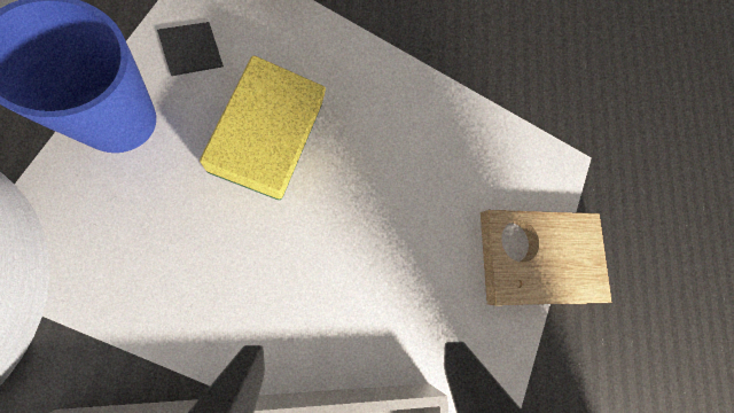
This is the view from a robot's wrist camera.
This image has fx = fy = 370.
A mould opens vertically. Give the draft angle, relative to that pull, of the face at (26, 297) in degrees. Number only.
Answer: 6
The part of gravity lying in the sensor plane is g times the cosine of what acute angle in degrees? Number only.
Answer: 73
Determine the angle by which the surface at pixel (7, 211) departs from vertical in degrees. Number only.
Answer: 6
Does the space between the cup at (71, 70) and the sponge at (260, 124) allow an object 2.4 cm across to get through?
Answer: yep
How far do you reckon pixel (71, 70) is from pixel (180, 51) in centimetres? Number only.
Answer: 8.8
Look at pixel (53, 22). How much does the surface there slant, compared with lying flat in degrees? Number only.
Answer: 84
